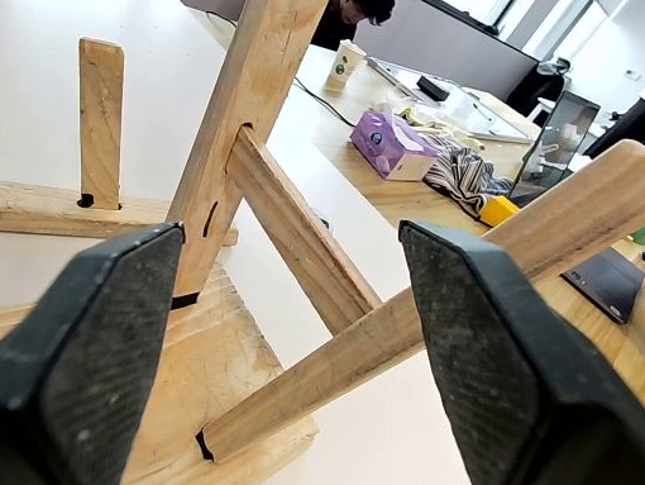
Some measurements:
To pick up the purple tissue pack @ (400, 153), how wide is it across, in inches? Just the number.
5.9
